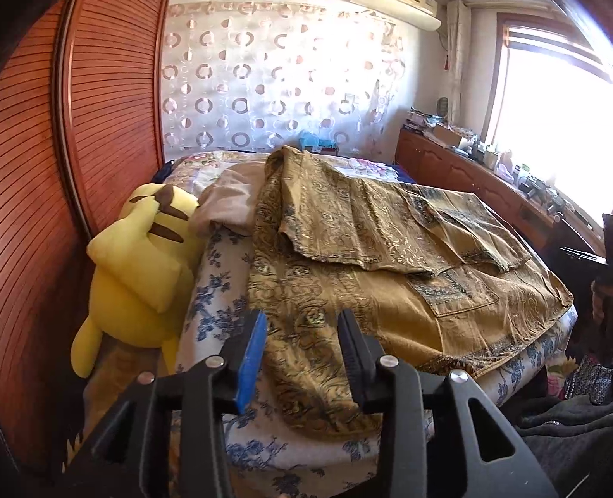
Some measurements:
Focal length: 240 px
Operator: In this picture, how far from the camera is the spot at (243,259), in cm? Roughly is fine. Tell me briefly.
Robot: Maybe 26 cm.
Operator: Not the pixel distance, the real one: how far is the yellow plush toy at (138,268) from the spot at (342,334), in cm? Roughly is fine. Tell me briefly.
Robot: Somewhere around 34 cm.
Operator: Distance, the spot at (166,392) to the spot at (243,259), in cm? Roughly is fine. Answer in a sentence.
Robot: They're about 20 cm apart.
Operator: Quick one: depth of the yellow plush toy at (138,268), in cm? Roughly is fine. Tell me briefly.
Robot: About 30 cm from the camera.
Operator: Quick one: depth of the spot at (342,334), in cm? Roughly is fine. Tell me briefly.
Robot: Maybe 10 cm.
